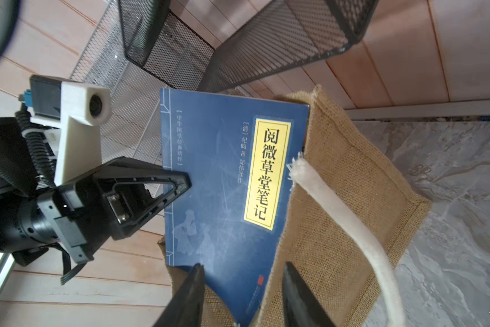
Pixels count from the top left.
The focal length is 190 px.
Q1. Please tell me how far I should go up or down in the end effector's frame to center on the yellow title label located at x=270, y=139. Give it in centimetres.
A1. Up 4.2 centimeters

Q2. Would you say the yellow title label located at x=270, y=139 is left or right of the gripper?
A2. Right

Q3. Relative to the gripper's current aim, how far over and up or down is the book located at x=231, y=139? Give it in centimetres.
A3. Left 1.2 centimeters / up 3.9 centimeters

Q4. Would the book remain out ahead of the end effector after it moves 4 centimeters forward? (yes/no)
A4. Yes

